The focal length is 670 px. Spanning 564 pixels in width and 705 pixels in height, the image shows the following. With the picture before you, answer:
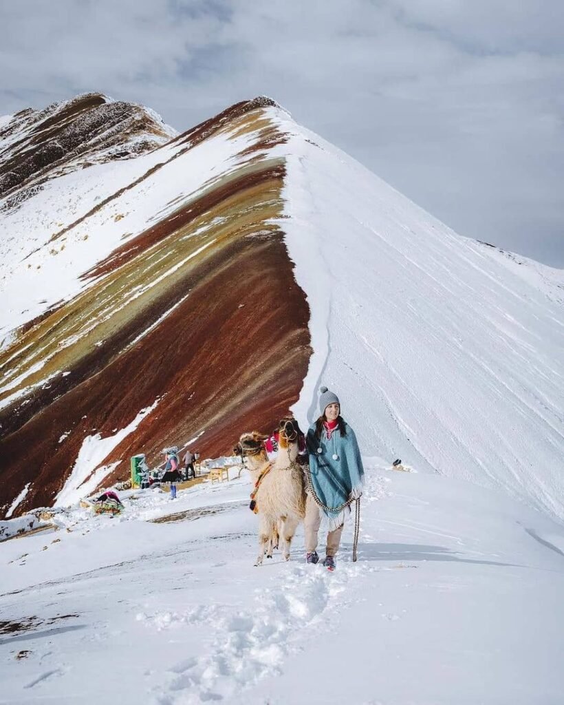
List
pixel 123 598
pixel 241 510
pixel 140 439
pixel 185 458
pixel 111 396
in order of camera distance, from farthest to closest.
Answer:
pixel 111 396 > pixel 140 439 > pixel 185 458 > pixel 241 510 > pixel 123 598

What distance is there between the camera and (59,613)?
243 inches

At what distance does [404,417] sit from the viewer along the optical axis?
1983cm

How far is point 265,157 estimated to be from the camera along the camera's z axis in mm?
56750

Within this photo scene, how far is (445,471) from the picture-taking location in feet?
59.4

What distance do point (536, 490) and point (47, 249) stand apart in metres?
65.4

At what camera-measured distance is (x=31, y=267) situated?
224ft

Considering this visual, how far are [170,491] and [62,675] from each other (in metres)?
12.2

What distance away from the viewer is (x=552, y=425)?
80.1 ft

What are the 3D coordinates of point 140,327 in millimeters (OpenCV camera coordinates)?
(-6673, -1185, 31594)

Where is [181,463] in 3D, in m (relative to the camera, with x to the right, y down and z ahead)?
(-2.85, 3.12, 18.91)

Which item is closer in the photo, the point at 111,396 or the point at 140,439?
the point at 140,439

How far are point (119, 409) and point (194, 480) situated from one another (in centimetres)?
1067

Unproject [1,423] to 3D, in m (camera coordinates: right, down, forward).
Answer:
(-12.99, 3.26, 30.94)

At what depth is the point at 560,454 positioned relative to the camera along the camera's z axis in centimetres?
2205

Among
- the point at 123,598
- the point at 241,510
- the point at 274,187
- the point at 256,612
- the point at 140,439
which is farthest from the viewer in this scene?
the point at 274,187

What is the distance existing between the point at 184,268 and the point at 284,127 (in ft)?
134

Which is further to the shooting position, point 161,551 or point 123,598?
point 161,551

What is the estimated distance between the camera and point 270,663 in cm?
450

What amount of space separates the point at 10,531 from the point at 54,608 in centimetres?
946

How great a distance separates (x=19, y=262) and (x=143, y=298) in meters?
47.4

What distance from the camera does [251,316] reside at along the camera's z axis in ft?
83.5
